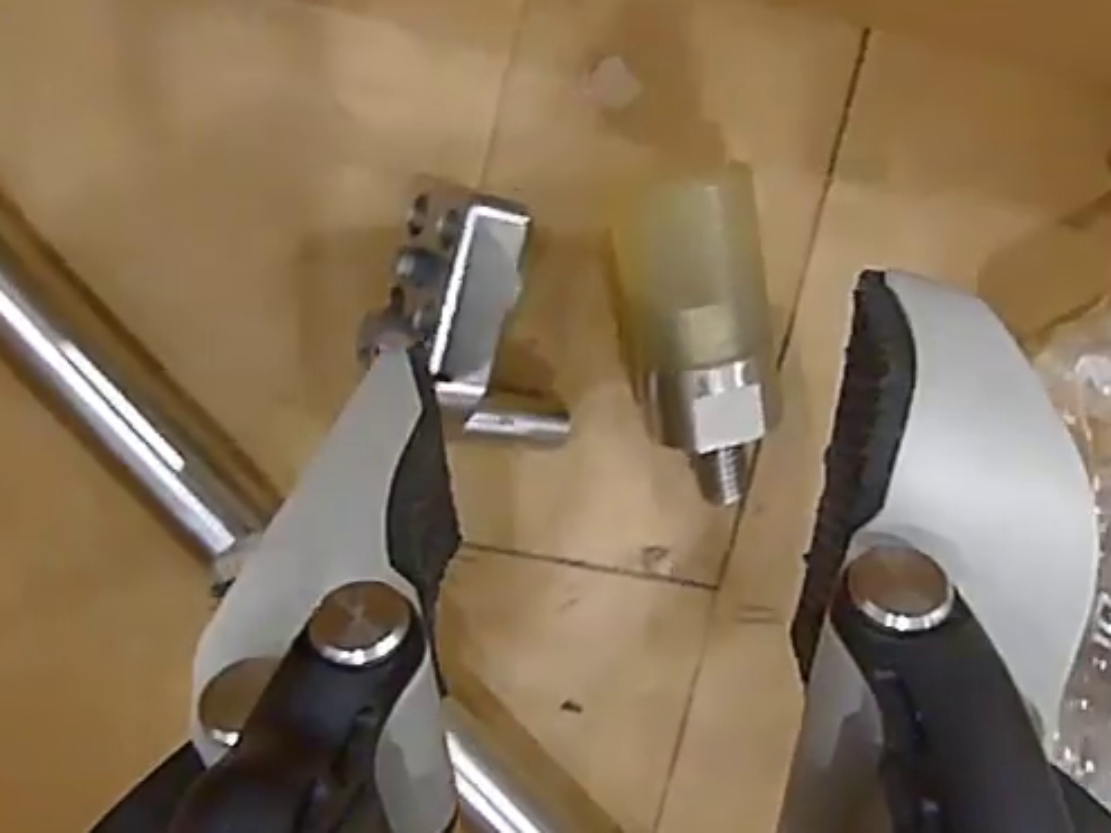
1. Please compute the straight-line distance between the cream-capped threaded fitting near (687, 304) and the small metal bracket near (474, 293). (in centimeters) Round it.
Approximately 3 cm.
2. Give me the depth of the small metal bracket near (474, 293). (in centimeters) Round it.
Maybe 17 cm.
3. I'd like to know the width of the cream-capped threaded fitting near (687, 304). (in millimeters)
Probably around 25 mm.
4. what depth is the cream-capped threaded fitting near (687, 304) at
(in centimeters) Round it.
It's 18 cm away.
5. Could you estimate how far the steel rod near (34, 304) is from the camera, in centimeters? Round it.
17 cm or so.
